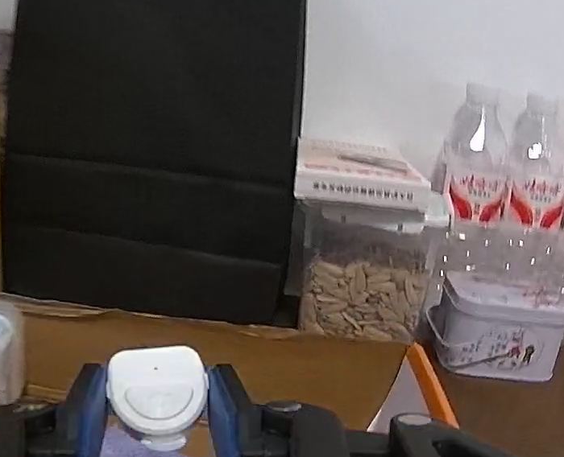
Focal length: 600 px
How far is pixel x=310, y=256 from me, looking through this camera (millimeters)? Around 472 mm.
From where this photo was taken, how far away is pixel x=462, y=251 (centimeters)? It's roughly 52.3 cm from the lens.
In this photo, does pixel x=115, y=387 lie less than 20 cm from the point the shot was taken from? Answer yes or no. Yes.
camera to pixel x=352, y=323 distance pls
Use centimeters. That's 47.1 cm.
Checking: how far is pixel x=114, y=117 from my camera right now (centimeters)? Around 47.3 cm.
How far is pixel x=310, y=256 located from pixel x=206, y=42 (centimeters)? Estimated: 18.5 cm.
